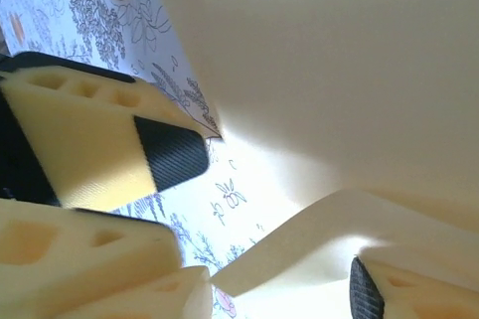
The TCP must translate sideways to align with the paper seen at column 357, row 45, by 0.014 m to the right.
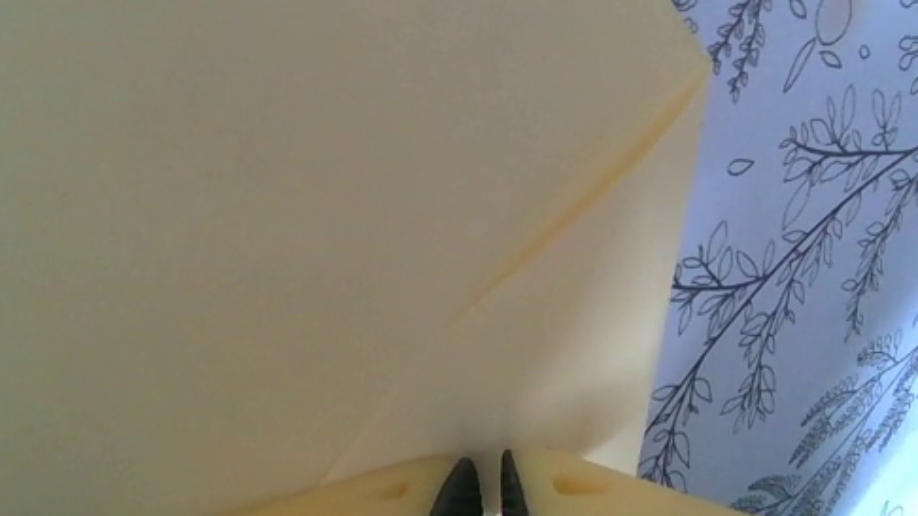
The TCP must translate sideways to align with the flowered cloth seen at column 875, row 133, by 0.069 m to the right.
